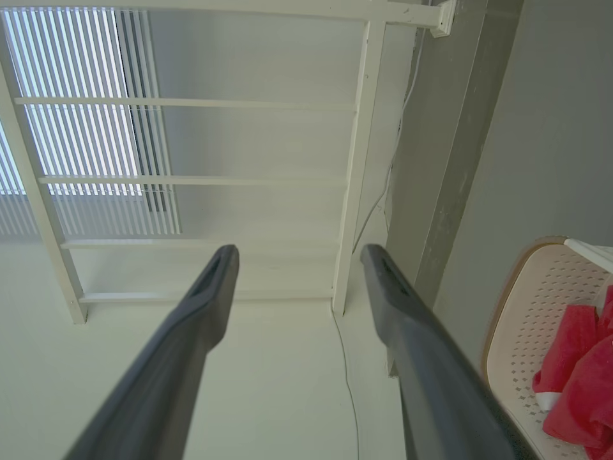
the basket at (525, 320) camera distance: 498 millimeters
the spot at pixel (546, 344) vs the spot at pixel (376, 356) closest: the spot at pixel (546, 344)
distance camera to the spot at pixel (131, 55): 777 millimeters
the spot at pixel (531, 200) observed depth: 603 millimeters
